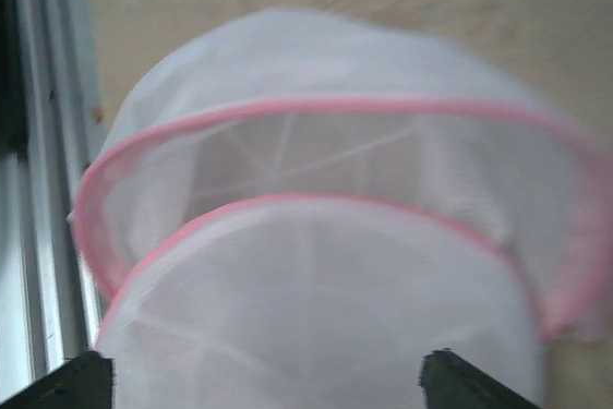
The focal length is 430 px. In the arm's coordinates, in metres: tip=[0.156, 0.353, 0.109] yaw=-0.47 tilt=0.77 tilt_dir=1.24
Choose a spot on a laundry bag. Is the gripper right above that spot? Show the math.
Laundry bag: at (287, 99)
Spot straight below the gripper: (299, 370)
Offset right in the image ≈ 0.004 m
Offset up in the image ≈ 0.074 m
Image right, in the arm's axes = (cos(yaw), sin(yaw)) = (cos(-0.47), sin(-0.47)) = (0.892, -0.453)
Image up, in the arm's axes = (-sin(yaw), cos(yaw)) = (0.453, 0.892)
Move = offset right * image right + offset up * image up = 0.004 * (0.892, -0.453) + 0.074 * (0.453, 0.892) = (0.037, 0.064) m
Goal = tip + move = (0.156, 0.353) + (0.037, 0.064) = (0.193, 0.417) m
Distance to move = sqrt(0.037^2 + 0.064^2) = 0.074 m
Lined up (within 0.02 m)? 0.074 >= 0.02, so no
